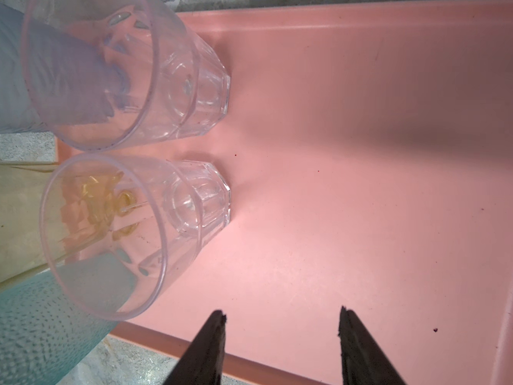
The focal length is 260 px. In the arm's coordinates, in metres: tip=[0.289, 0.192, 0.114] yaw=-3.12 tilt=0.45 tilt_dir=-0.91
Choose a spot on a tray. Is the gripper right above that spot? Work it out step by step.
Tray: at (390, 148)
Going straight down, the gripper lands at: (316, 232)
Error right in the picture ~ 0.048 m
Error up in the picture ~ 0.059 m
Picture right, in the arm's axes = (cos(yaw), sin(yaw)) = (cos(-3.12), sin(-3.12)) = (-1.000, -0.022)
Picture up, in the arm's axes = (-sin(yaw), cos(yaw)) = (0.022, -1.000)
Move = error right * picture right + error up * picture up = 0.048 * (-1.000, -0.022) + 0.059 * (0.022, -1.000) = (-0.047, -0.060) m
Target = tip + move = (0.289, 0.192) + (-0.047, -0.060) = (0.242, 0.132) m
Distance to move = sqrt((-0.047)**2 + (-0.060)**2) = 0.076 m
Lined up (within 0.02 m)? 0.076 >= 0.02, so no
